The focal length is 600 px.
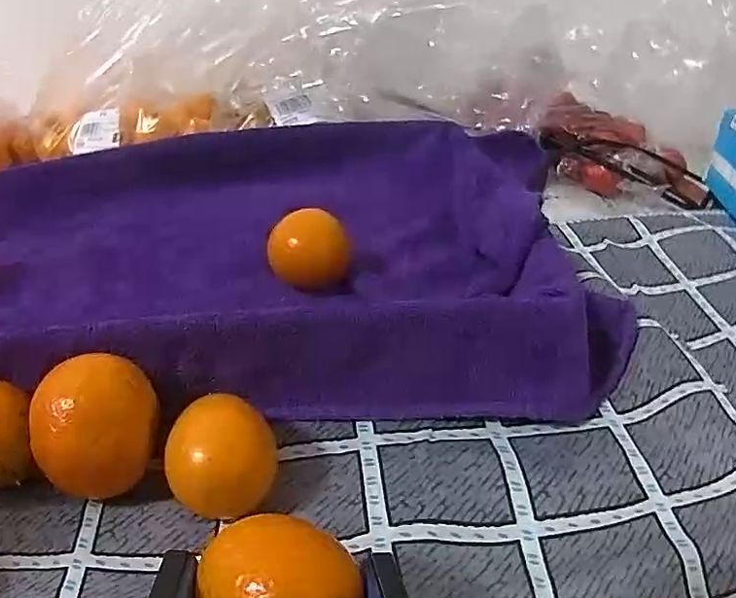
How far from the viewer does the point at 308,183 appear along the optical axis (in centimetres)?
34.4

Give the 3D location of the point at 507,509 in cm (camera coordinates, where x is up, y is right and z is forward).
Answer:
(-5.7, 4.0, 15.8)

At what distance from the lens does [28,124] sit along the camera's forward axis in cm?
46.2

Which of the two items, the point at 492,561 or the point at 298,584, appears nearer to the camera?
the point at 298,584

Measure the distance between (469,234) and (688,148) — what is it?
25.1 cm

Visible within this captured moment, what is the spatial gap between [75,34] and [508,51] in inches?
12.95

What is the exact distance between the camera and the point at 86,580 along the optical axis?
135 mm

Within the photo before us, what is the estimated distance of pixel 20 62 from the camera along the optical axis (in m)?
0.48

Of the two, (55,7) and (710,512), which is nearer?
(710,512)

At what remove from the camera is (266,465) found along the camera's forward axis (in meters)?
0.15

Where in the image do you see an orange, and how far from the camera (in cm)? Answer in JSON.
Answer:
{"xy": [280, 594], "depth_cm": 9.2}

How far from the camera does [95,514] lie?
0.512ft

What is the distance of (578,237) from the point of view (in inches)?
11.78

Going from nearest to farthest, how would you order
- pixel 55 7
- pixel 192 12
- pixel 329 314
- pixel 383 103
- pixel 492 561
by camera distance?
pixel 492 561 < pixel 329 314 < pixel 383 103 < pixel 192 12 < pixel 55 7

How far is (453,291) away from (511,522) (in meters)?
0.11

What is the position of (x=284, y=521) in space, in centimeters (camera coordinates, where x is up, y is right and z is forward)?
(-4.1, -1.5, 10.5)

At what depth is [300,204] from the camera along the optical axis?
0.32 metres

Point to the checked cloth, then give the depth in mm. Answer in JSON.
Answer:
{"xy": [706, 533], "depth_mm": 142}

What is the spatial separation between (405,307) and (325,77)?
0.26 metres
